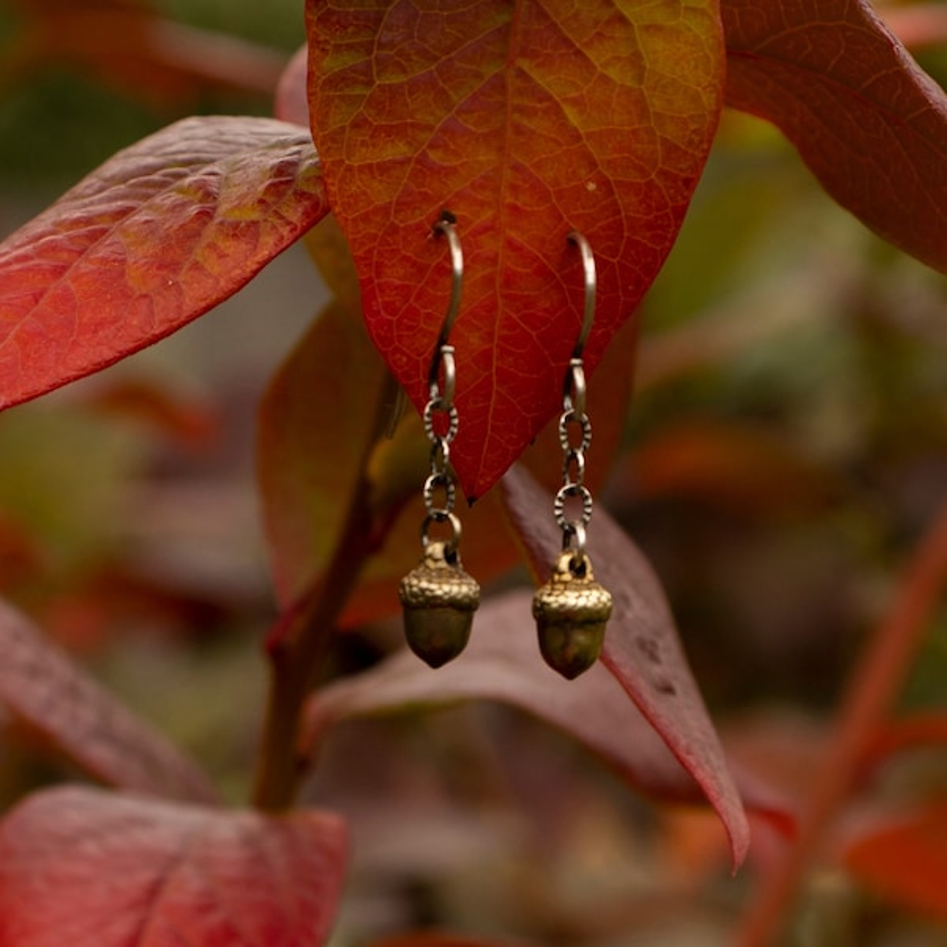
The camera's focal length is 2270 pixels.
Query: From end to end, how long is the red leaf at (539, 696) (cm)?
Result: Around 5.3 centimeters, longest side.
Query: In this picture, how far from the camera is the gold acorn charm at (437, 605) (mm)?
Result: About 186 millimeters from the camera.
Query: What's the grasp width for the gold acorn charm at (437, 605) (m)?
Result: 0.006 meters or so.
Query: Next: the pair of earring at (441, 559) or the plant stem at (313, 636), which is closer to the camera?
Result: Closer: the pair of earring
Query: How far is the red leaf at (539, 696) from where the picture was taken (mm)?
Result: The camera is 250 millimeters from the red leaf at (539, 696).
